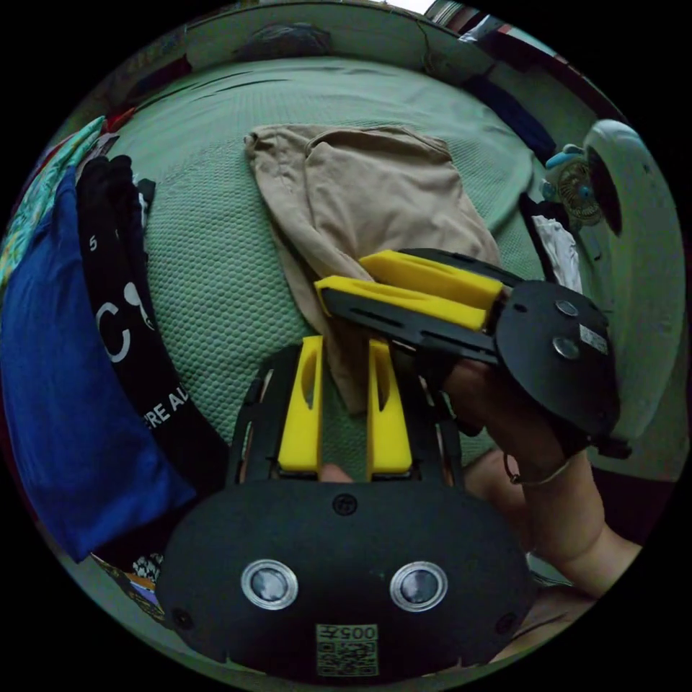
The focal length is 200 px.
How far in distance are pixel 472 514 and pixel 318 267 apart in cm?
17.3

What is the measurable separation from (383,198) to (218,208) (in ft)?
0.535

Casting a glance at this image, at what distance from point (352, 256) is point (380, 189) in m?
0.085

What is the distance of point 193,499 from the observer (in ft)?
0.337

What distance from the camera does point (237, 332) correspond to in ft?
0.493

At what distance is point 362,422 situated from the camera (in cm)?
18.0

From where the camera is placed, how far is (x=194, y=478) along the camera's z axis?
0.109 metres

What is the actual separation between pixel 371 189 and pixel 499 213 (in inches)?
8.97

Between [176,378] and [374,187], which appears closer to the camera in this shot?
[176,378]

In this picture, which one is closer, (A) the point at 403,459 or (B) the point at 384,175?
(A) the point at 403,459

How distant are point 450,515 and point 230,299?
0.187 meters

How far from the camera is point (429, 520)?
0.136 feet

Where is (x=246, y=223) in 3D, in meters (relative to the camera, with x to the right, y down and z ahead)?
(-0.093, -0.117, 0.150)

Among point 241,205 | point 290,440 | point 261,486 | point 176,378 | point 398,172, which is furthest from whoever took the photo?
point 398,172

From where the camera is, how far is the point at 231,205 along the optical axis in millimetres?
146

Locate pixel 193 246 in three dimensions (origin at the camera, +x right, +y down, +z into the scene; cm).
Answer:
(-14.1, -9.6, 13.8)

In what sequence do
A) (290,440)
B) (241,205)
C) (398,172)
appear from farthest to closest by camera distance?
(398,172)
(241,205)
(290,440)

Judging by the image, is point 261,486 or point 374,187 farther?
point 374,187

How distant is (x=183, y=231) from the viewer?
0.135m

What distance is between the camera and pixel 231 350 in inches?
5.89

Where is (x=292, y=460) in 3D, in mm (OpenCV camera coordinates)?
(-19, 37, 63)

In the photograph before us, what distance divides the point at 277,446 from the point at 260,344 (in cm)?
10.8

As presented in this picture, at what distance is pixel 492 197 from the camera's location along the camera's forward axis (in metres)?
0.230
